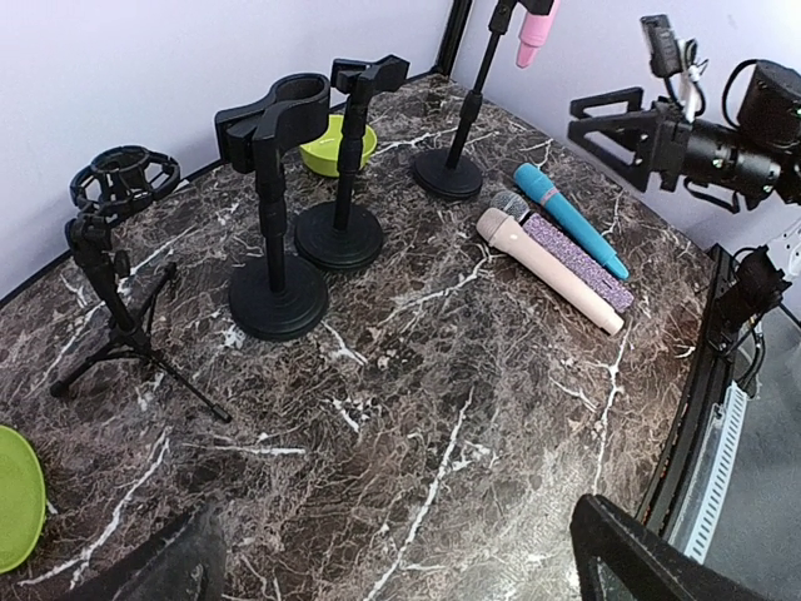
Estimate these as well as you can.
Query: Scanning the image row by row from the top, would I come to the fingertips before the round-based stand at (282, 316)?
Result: No.
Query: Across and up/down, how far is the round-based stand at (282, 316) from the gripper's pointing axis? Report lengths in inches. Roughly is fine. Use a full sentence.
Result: In the gripper's own frame, pointing the fingers straight at the round-based stand at (282, 316) calls for a shift of 5 inches left and 4 inches down.
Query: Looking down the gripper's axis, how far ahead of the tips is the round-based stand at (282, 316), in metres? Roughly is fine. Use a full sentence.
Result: Moving straight along its axis, the tool tip reaches the level of the round-based stand at (282, 316) after 0.33 metres.
